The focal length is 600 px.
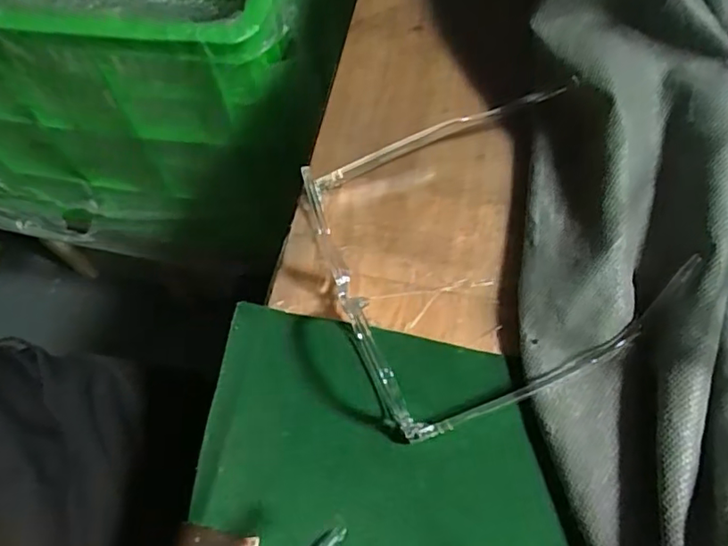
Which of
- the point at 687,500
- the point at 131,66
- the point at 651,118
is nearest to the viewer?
the point at 687,500

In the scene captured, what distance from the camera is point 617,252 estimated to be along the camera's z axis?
0.912ft

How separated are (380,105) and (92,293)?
91.2 cm

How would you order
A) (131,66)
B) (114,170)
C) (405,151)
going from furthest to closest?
(114,170) > (131,66) > (405,151)

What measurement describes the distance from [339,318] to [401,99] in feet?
0.519

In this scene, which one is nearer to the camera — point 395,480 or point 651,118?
point 395,480

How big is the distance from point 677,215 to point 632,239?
23 mm

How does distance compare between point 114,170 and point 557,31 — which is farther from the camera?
point 114,170

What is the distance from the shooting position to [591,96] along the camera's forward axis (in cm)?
30.7

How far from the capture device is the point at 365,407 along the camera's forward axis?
290mm

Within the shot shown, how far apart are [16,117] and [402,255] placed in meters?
0.523

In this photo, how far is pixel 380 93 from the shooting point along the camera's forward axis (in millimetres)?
386

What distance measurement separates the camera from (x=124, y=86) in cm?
56.7

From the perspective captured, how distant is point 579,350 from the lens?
0.280 m

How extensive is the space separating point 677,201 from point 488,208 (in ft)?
0.322

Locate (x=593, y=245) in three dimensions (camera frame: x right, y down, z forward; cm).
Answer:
(11.0, -1.3, 28.7)

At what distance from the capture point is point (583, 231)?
11.68 inches

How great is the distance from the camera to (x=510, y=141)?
36.1cm

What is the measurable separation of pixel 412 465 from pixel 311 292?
10.4 cm

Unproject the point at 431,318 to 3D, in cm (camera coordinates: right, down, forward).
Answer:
(3.5, 2.4, 30.9)

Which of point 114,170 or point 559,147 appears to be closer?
point 559,147

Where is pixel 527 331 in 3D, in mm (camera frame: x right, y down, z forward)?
(79, 28, 290)

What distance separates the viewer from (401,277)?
0.323 metres
